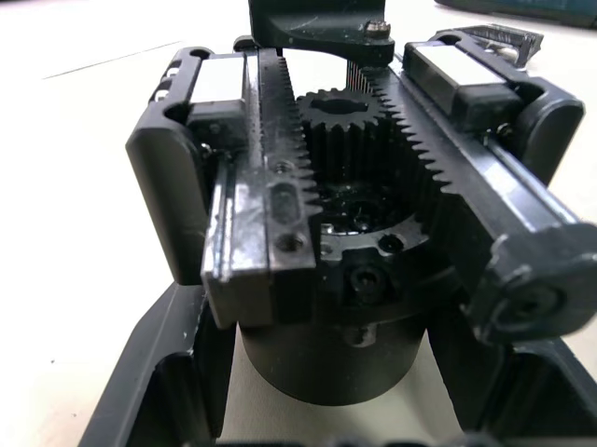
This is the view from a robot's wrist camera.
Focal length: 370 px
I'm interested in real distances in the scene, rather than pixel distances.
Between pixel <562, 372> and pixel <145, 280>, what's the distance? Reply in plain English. A string stretched from pixel <562, 372> to pixel <145, 280> would measure 102 millimeters.
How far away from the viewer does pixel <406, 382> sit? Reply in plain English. The depth of pixel <406, 382> is 92 millimeters.
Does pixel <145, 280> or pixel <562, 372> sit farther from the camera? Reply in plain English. For pixel <145, 280> versus pixel <562, 372>, the deeper object is pixel <145, 280>.
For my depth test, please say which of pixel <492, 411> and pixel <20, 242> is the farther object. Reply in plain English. Between pixel <492, 411> and pixel <20, 242>, the object deeper in the scene is pixel <20, 242>.
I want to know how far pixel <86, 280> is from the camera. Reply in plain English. The range from the camera to pixel <86, 280> is 110 millimeters.
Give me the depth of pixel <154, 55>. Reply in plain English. The range from the camera to pixel <154, 55> is 251 millimeters.
